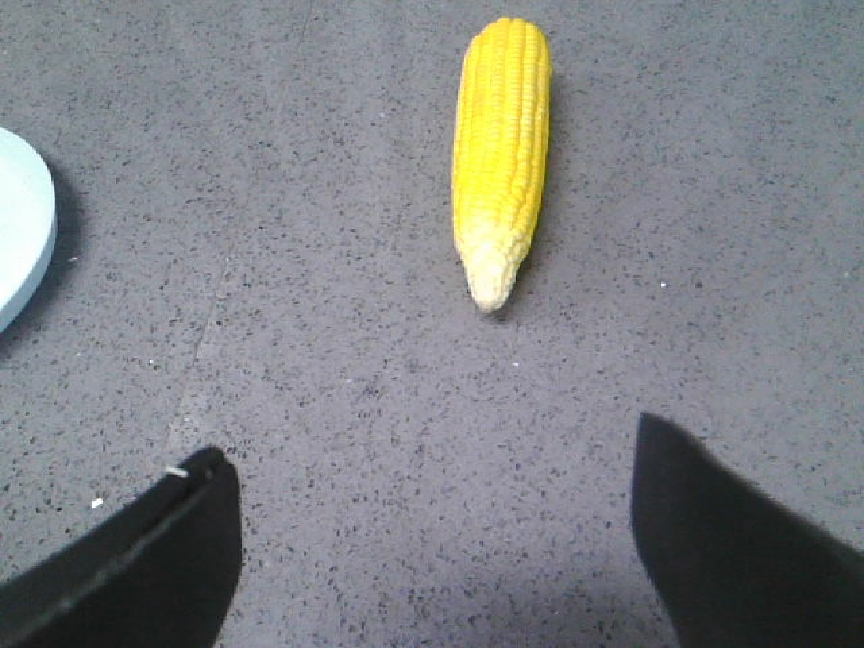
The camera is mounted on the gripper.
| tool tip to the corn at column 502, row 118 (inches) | 10 |
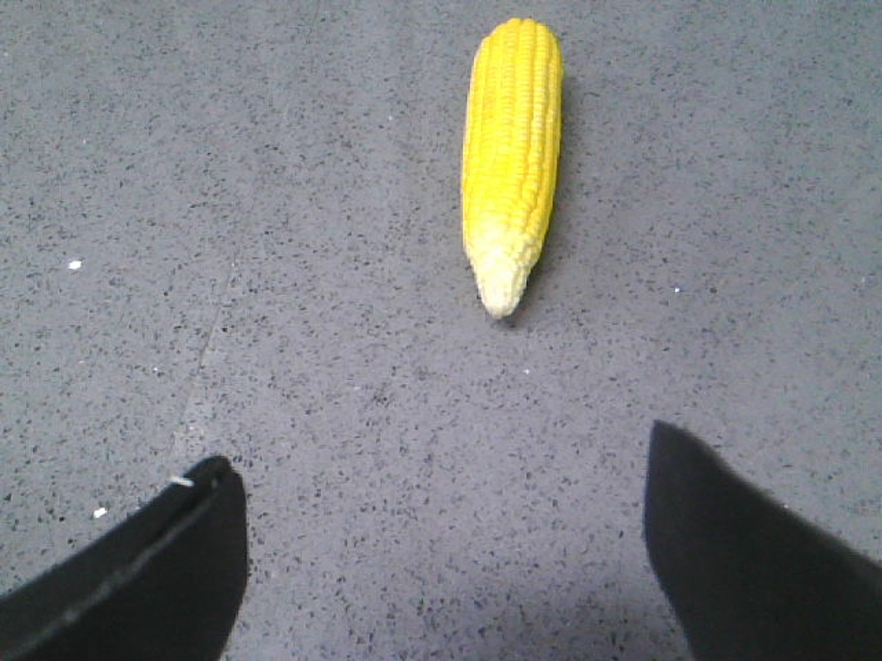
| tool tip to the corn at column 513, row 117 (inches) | 10 |
